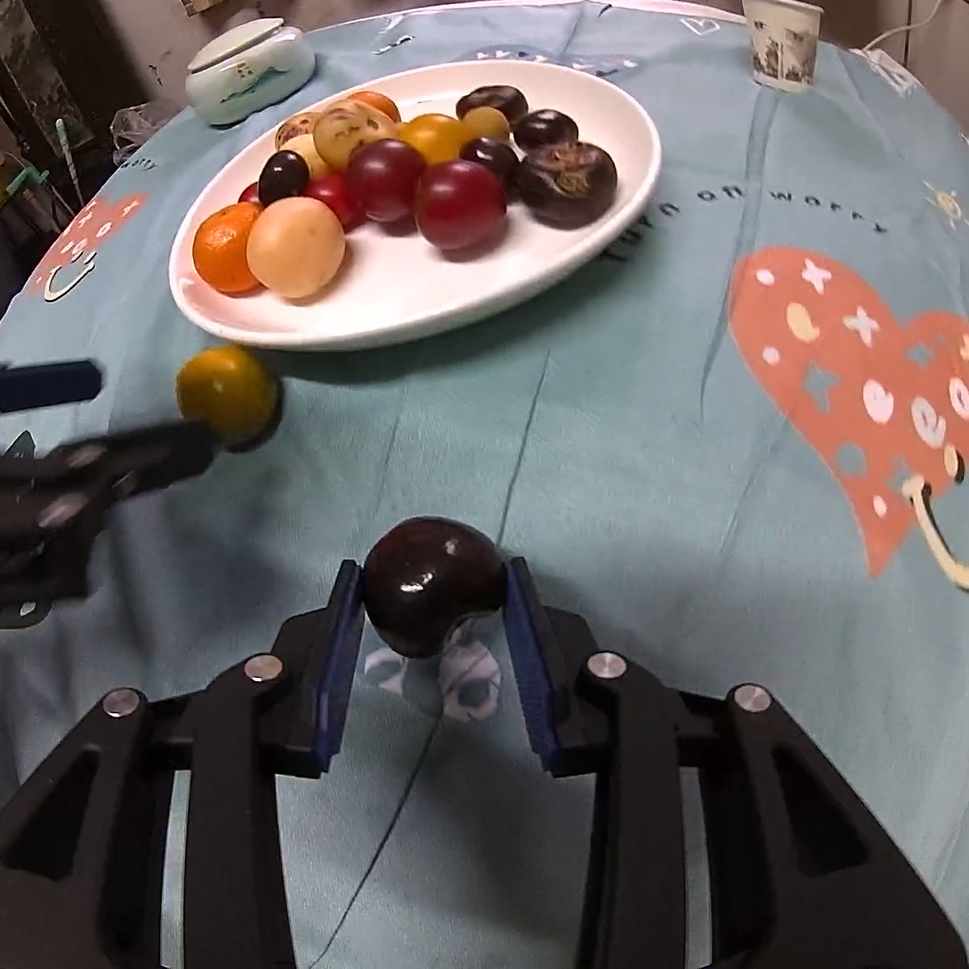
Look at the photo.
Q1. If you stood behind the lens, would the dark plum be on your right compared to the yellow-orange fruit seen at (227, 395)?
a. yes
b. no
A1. a.

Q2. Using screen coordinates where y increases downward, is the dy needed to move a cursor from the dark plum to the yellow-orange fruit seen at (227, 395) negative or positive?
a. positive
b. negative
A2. b.

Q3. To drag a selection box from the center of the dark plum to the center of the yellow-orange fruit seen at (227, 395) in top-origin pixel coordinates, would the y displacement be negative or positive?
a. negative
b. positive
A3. a.

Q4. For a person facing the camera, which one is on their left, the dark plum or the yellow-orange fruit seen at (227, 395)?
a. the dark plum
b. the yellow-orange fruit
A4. a.

